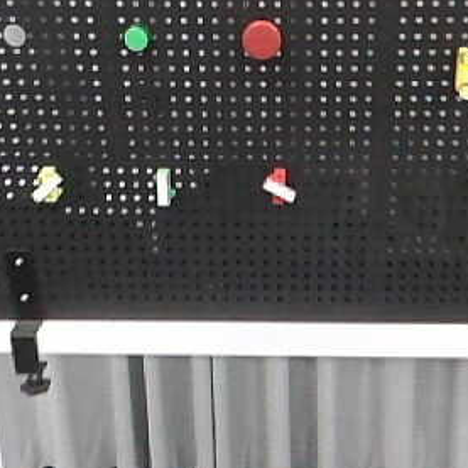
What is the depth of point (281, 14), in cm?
86.5
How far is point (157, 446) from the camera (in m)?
1.929
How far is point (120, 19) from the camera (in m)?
0.866
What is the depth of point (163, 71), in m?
0.891
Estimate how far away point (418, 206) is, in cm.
95.0
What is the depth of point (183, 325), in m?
1.010
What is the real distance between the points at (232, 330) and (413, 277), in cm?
22.4
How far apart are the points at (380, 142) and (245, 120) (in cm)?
15.0
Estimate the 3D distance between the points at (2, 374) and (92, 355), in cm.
53.5
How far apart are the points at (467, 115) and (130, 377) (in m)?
1.145
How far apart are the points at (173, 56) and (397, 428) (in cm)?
116.2
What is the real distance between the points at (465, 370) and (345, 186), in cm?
93.9
